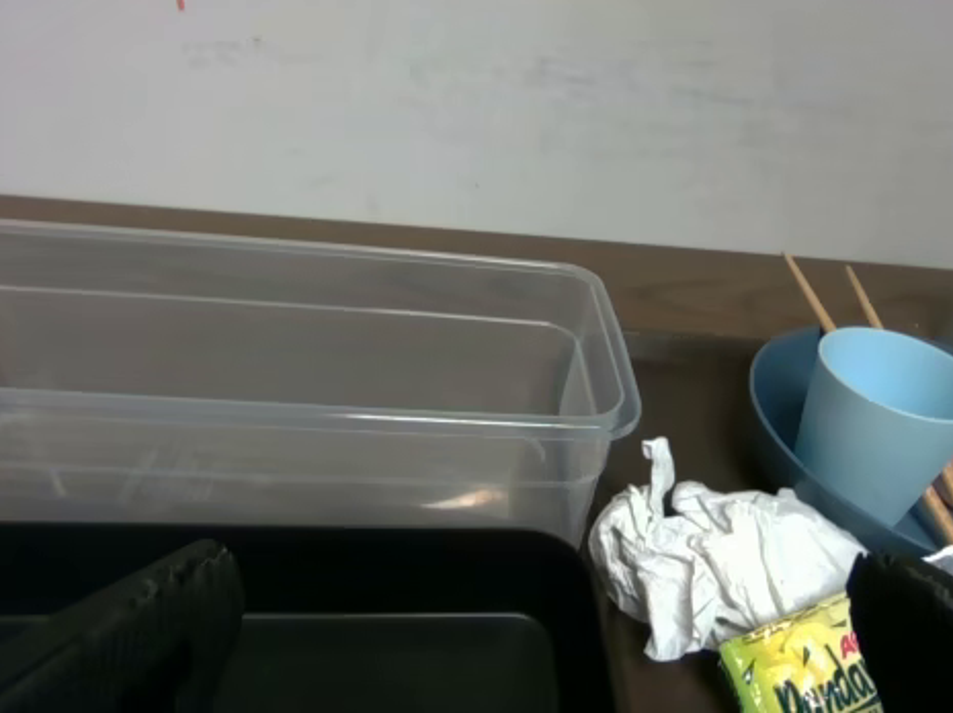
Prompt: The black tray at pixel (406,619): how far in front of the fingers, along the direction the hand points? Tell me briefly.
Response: Around 4.7 inches to go.

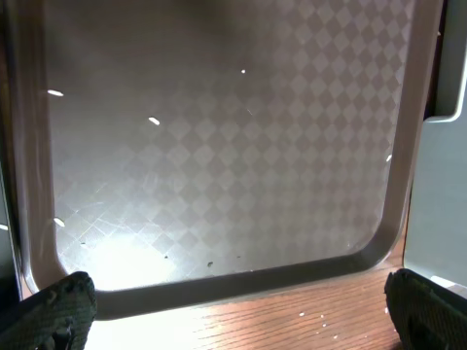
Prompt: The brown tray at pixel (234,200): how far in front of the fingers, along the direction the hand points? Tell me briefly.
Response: Around 5.1 inches to go.

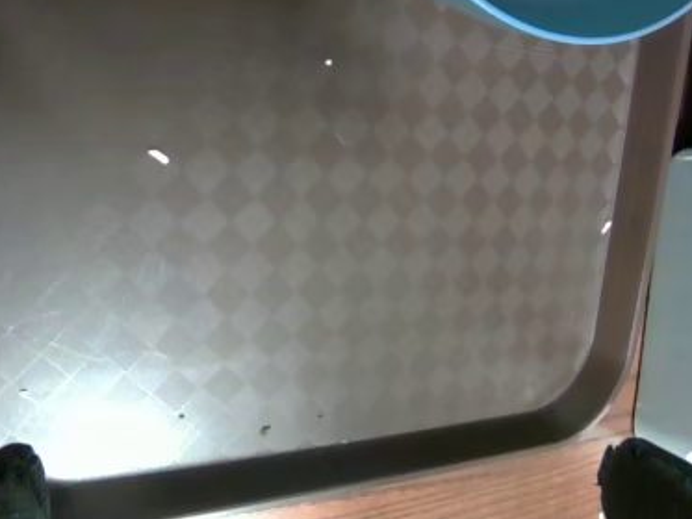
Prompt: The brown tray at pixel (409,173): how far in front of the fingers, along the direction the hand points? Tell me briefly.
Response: Around 6.2 inches to go.

